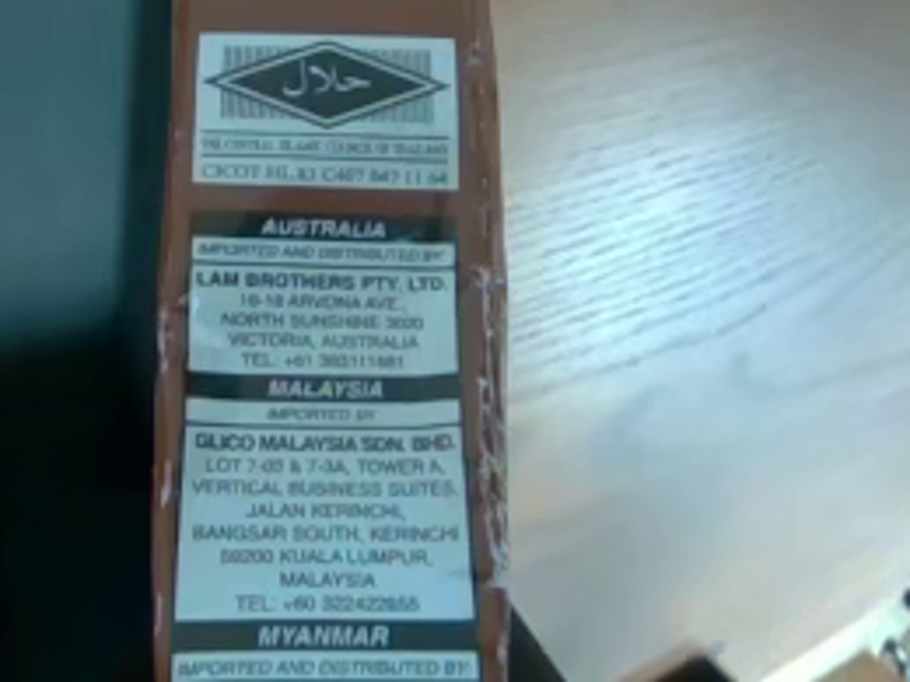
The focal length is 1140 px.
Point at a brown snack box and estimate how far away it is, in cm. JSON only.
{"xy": [330, 393], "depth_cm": 7.2}
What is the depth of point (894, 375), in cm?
57.4
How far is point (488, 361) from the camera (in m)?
0.073
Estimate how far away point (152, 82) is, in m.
0.257
